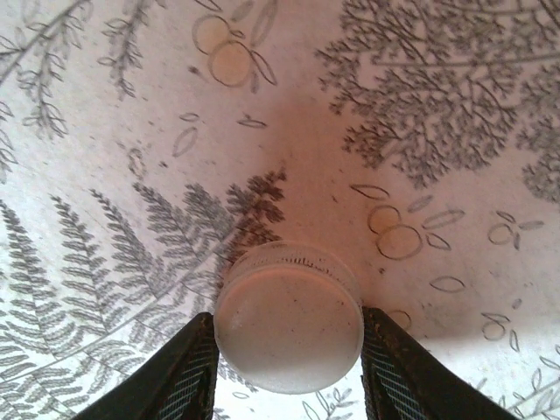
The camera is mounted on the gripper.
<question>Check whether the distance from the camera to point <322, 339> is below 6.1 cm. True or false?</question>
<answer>False.</answer>
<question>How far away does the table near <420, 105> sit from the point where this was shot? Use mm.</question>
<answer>77 mm.</answer>
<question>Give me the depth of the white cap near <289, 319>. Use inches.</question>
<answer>3.3 in.</answer>
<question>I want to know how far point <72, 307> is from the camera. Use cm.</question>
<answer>10.6 cm.</answer>
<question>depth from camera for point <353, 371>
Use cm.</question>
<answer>10.2 cm.</answer>
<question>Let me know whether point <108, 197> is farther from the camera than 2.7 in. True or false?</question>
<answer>True.</answer>
